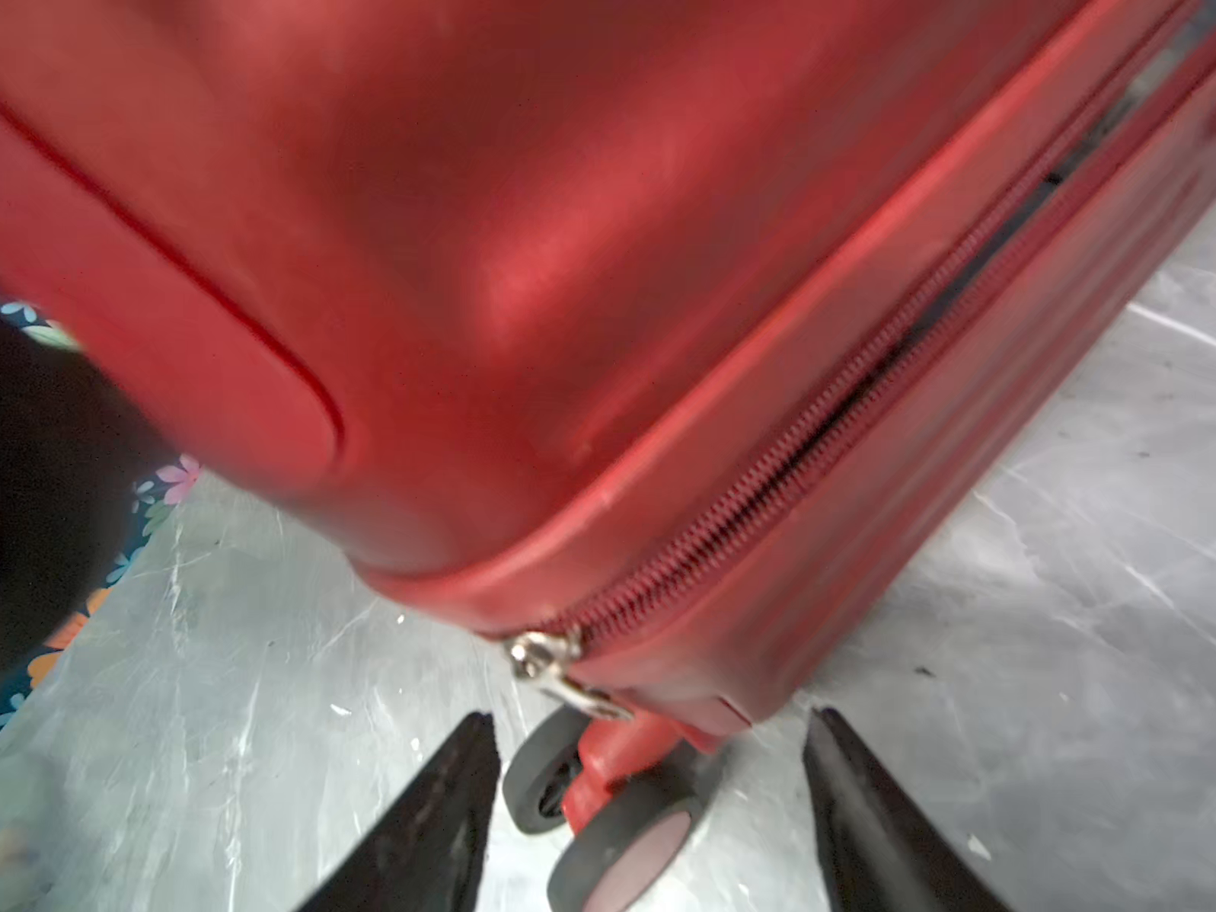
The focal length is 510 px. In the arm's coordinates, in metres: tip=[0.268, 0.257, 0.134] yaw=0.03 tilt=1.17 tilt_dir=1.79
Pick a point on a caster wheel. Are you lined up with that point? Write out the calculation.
Caster wheel: at (617, 839)
Spot straight below the gripper: (780, 796)
Offset right in the picture ~ -0.036 m
Offset up in the picture ~ -0.012 m
Picture right, in the arm's axes = (cos(yaw), sin(yaw)) = (cos(0.03), sin(0.03)) = (1.000, 0.030)
Picture up, in the arm's axes = (-sin(yaw), cos(yaw)) = (-0.030, 1.000)
Move = offset right * picture right + offset up * picture up = -0.036 * (1.000, 0.030) + (-0.012) * (-0.030, 1.000) = (-0.036, -0.013) m
Goal = tip + move = (0.268, 0.257) + (-0.036, -0.013) = (0.232, 0.244) m
Distance to move = sqrt((-0.036)**2 + (-0.013)**2) = 0.038 m
Lined up (within 0.02 m)? 0.038 >= 0.02, so no
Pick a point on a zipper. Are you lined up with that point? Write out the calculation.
Zipper: at (831, 443)
Spot straight below the gripper: (780, 796)
Offset right in the picture ~ 0.045 m
Offset up in the picture ~ 0.037 m
Picture right, in the arm's axes = (cos(yaw), sin(yaw)) = (cos(0.03), sin(0.03)) = (1.000, 0.030)
Picture up, in the arm's axes = (-sin(yaw), cos(yaw)) = (-0.030, 1.000)
Move = offset right * picture right + offset up * picture up = 0.045 * (1.000, 0.030) + 0.037 * (-0.030, 1.000) = (0.044, 0.038) m
Goal = tip + move = (0.268, 0.257) + (0.044, 0.038) = (0.312, 0.295) m
Distance to move = sqrt(0.044**2 + 0.038**2) = 0.058 m
Lined up (within 0.02 m)? 0.058 >= 0.02, so no
